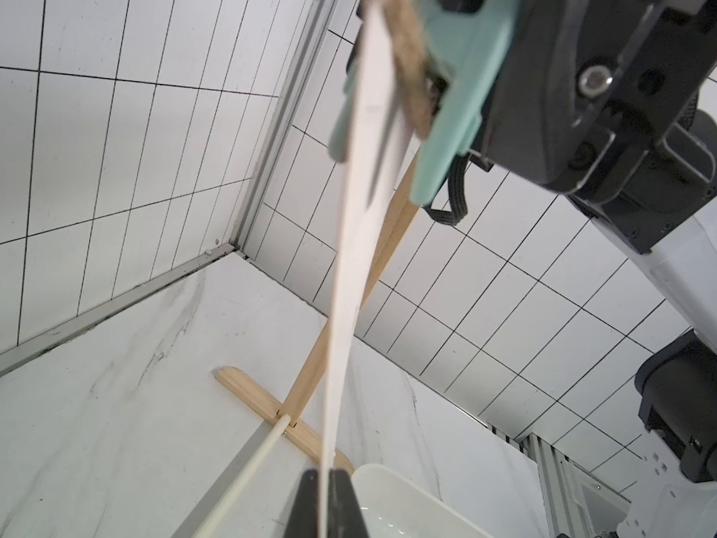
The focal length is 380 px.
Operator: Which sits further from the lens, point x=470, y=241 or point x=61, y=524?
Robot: point x=470, y=241
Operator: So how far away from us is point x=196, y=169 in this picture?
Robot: 0.560 metres
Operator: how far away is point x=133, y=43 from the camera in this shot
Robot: 0.363 metres
